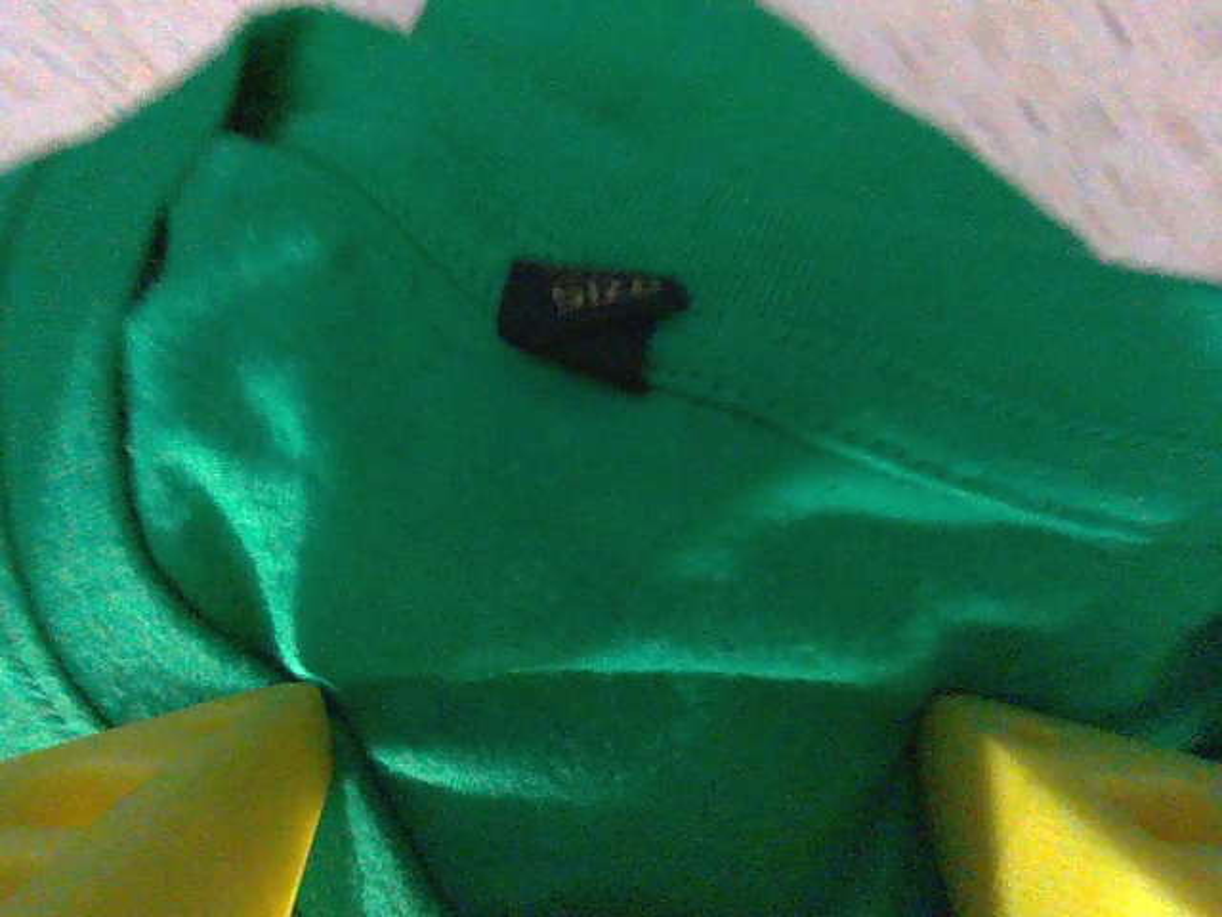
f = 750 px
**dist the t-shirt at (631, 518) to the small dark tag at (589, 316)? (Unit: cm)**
roughly 2.6 centimetres

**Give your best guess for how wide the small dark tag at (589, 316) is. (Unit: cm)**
roughly 1.4 centimetres

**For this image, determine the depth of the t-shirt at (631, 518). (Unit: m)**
roughly 0.090 metres

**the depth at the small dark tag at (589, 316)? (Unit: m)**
roughly 0.093 metres

